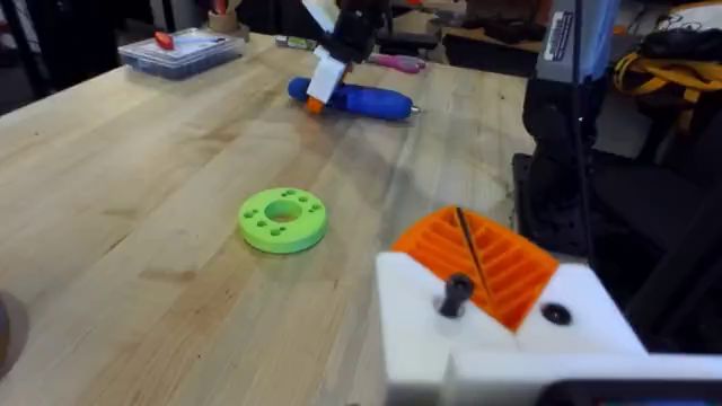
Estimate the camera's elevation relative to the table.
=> 27.6 centimeters.
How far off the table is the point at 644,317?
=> 8.2 centimeters.
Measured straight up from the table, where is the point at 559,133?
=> 10.8 centimeters.
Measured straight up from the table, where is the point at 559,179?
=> 5.6 centimeters.
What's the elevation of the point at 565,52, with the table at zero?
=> 18.2 centimeters.
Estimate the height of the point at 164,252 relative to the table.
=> 0.0 centimeters.
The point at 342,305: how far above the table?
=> 0.0 centimeters.
